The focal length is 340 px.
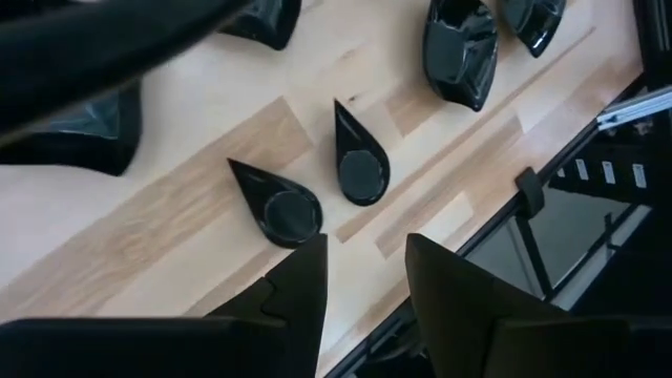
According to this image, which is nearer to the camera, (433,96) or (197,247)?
(197,247)

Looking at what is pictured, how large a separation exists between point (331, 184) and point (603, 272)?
240.1cm

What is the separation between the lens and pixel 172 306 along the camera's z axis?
0.253 m

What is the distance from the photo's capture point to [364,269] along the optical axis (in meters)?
0.319

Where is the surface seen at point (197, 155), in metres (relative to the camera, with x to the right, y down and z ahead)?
(-0.101, -0.026, 0.242)

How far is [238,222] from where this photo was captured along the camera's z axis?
26.3 centimetres

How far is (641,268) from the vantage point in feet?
6.292

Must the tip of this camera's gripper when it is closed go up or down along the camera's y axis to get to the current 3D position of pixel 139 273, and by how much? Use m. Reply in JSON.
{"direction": "down", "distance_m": 0.038}

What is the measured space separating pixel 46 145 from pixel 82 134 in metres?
0.019

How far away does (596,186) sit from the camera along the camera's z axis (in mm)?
609

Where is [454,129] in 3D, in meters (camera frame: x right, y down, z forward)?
(0.114, -0.062, 0.334)

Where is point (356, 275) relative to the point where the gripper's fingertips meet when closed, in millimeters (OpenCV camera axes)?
(6, 58, 206)

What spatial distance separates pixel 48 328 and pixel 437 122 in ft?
1.067

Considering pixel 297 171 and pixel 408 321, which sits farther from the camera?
pixel 408 321

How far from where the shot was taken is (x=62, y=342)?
3.5 centimetres

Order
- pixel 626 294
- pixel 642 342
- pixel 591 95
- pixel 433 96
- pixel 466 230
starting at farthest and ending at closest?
pixel 626 294 > pixel 591 95 > pixel 466 230 > pixel 433 96 > pixel 642 342

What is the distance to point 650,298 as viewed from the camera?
178.7cm

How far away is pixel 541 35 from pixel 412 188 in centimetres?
19.5

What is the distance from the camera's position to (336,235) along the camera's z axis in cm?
30.0

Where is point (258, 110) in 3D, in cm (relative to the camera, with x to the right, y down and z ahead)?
(-6.0, -6.1, 25.4)

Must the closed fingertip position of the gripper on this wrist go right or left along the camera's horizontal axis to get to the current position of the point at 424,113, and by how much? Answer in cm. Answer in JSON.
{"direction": "right", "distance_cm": 7.0}

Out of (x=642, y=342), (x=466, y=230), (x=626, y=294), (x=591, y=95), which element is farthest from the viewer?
(x=626, y=294)

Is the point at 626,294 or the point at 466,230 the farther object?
the point at 626,294

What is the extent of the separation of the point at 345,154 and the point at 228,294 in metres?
0.146

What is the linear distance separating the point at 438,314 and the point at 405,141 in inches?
9.71

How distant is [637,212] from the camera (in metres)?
2.080

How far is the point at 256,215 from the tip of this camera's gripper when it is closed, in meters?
0.162
